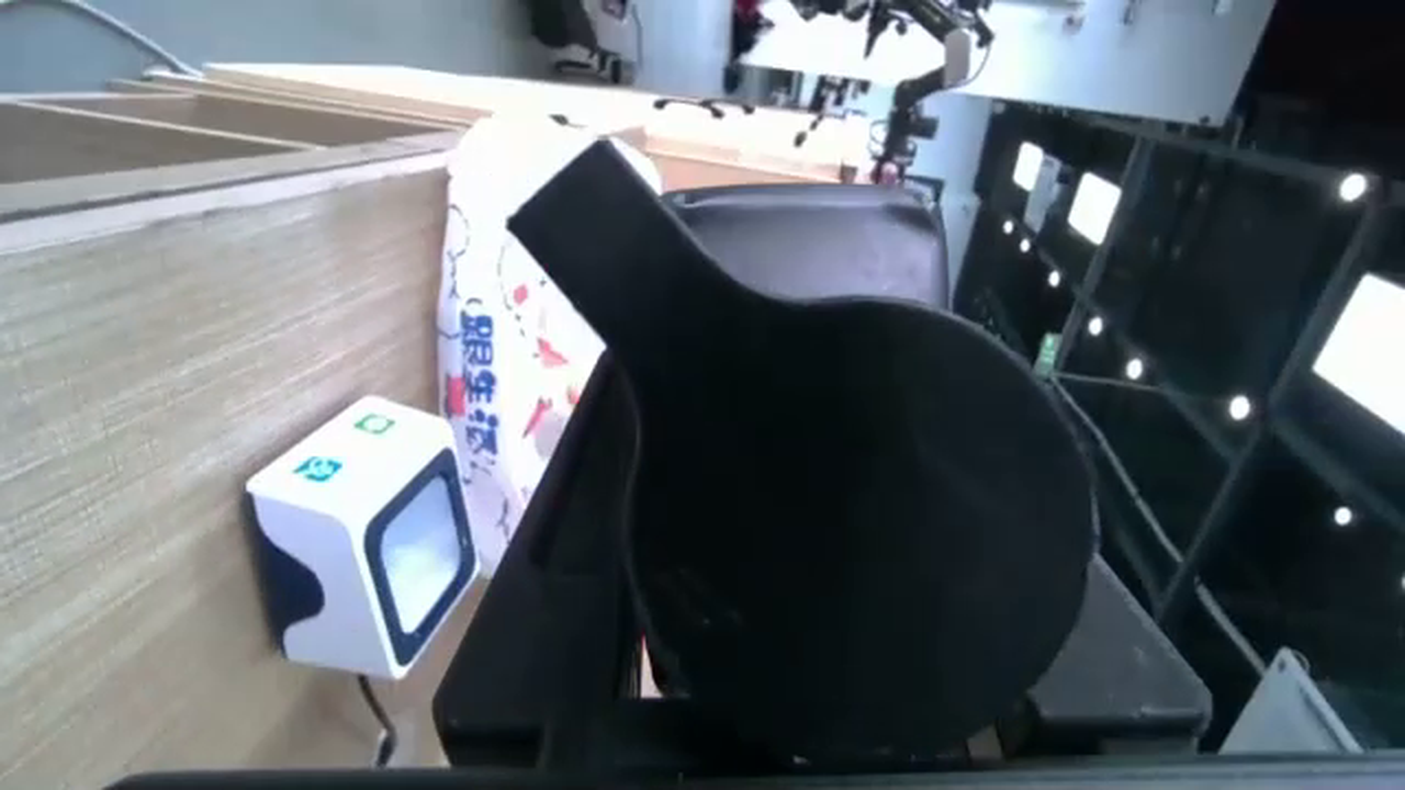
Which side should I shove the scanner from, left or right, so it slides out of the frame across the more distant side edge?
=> left
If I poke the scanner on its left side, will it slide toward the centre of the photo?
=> yes
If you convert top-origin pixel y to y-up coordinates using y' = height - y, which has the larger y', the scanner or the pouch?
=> the pouch
